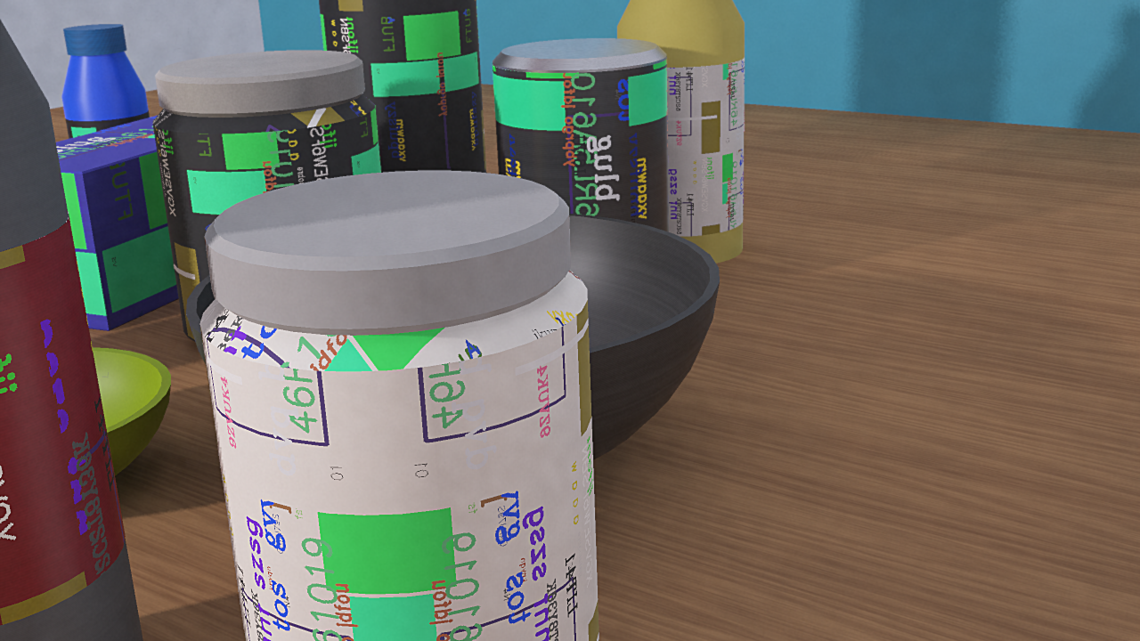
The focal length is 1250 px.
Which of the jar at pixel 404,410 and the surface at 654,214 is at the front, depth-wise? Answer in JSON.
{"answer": "jar at pixel 404,410"}
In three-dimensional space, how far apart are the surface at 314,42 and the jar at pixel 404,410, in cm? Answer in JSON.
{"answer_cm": 112.4}
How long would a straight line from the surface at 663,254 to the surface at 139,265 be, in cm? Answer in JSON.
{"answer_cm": 25.2}
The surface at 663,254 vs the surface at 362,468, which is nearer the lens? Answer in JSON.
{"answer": "surface at 362,468"}
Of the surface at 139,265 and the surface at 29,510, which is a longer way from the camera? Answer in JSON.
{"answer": "surface at 139,265"}
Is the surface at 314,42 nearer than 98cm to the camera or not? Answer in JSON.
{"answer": false}
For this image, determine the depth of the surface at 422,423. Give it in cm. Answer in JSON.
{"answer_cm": 22.9}
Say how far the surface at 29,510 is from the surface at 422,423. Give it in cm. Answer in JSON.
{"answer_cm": 8.5}
